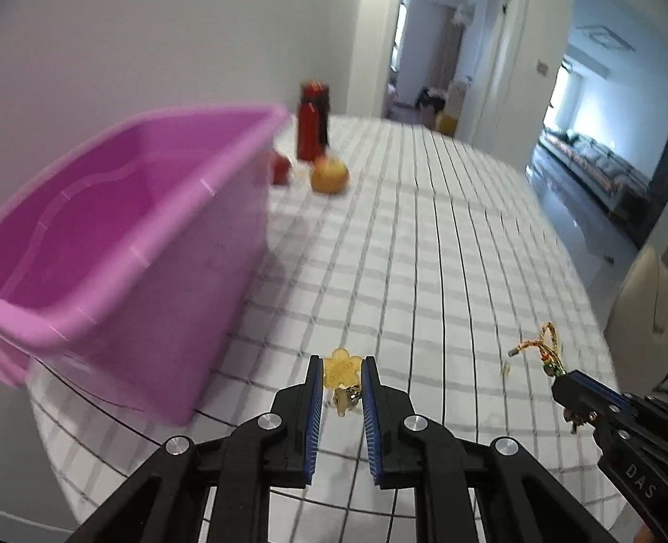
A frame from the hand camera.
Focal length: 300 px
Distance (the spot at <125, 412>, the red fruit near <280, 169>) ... 461 millimetres.
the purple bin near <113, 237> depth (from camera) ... 333 millimetres.
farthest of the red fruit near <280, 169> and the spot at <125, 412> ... The red fruit near <280, 169>.
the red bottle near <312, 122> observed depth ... 598 millimetres.
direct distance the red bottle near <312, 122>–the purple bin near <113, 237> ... 459 millimetres.
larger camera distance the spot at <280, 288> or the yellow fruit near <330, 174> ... The yellow fruit near <330, 174>.
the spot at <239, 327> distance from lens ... 316 millimetres.
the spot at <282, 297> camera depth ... 354 millimetres.
